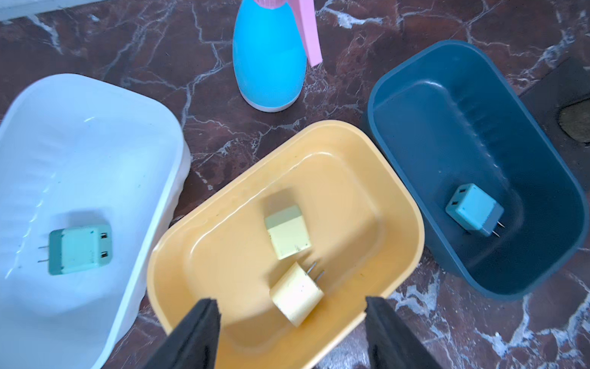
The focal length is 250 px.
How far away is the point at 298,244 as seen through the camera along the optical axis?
27.2 centimetres

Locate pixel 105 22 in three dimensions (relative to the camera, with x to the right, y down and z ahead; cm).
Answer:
(-24.3, -19.4, 31.0)

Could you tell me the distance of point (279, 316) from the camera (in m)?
0.29

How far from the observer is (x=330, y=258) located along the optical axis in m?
0.30

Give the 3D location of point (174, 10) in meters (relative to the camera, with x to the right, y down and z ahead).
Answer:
(-0.160, -0.215, 0.320)

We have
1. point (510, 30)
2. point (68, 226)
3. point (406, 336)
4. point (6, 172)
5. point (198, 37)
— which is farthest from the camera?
point (510, 30)

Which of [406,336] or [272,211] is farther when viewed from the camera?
[272,211]

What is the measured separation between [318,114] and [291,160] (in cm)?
7.2

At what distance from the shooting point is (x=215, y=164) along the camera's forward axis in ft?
1.00

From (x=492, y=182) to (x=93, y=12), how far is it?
55.3 cm

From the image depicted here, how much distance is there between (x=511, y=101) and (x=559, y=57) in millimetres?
196

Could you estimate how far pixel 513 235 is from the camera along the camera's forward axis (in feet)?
1.05

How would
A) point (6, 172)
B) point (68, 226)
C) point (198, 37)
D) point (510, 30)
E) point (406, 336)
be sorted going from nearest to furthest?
point (406, 336) < point (6, 172) < point (68, 226) < point (198, 37) < point (510, 30)

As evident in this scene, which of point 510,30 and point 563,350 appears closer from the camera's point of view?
point 563,350

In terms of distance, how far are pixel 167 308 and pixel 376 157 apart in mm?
232

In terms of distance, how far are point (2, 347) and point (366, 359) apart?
1.137 ft

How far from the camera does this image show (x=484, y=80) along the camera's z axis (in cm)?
29.3

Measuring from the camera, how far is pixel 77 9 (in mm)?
309

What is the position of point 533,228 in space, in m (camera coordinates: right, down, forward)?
(0.285, 0.048, 0.312)

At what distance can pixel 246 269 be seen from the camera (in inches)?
11.43

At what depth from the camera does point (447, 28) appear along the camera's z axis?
357mm

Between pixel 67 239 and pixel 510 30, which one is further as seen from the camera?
pixel 510 30

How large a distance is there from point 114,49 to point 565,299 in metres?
0.63
